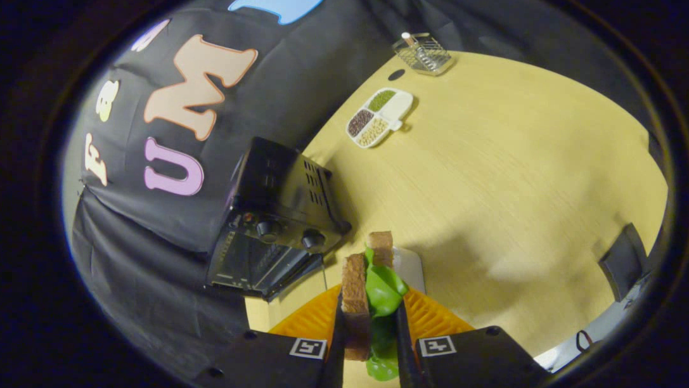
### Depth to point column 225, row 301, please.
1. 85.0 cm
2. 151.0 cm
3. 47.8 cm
1. 85.0 cm

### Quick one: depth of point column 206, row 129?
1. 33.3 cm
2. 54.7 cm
2. 54.7 cm

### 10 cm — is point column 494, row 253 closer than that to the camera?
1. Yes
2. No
2. No

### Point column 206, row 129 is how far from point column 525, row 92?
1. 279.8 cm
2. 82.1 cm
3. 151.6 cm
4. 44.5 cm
2. 82.1 cm

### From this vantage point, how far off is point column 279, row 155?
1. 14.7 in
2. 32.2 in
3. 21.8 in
1. 14.7 in

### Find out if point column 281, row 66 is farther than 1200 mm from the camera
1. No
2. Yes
1. No

